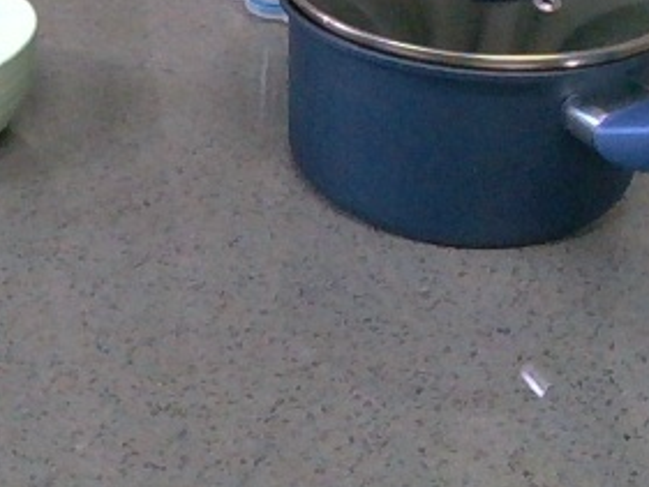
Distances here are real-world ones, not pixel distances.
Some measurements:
How far from point 285,1 is point 91,370? Answer in a sentence.
Measured in 3D, the distance from point 91,370 to point 285,1 is 17 centimeters.
Report the point-to-point distance between point 116,363 and point 91,158. Answer in a sentence.
The direct distance between point 116,363 and point 91,158 works out to 14 centimeters.
Guess how far point 132,483 is from the lens. Answer in a sentence.
Point 132,483 appears at a camera distance of 29 centimeters.
How far does the camera sit from point 116,363? Answer in a sentence.
Point 116,363 is at a depth of 33 centimeters.
Please tell me whether point 285,1 or point 91,370 is farther from the camera. Answer in a sentence.
Checking point 285,1 against point 91,370, the farther from the camera turns out to be point 285,1.
Okay, how far behind point 33,425 does point 79,35 sit? Answer in a sentence.
The front-to-back separation from point 33,425 back to point 79,35 is 23 centimeters.
the depth at point 91,158? Answer in a sentence.
In camera coordinates, point 91,158 has a depth of 43 centimeters.
